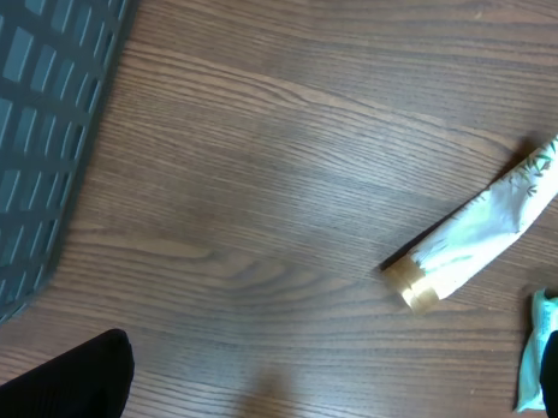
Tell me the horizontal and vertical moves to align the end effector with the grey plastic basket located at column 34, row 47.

Move the gripper 0.164 m to the left and 0.062 m up.

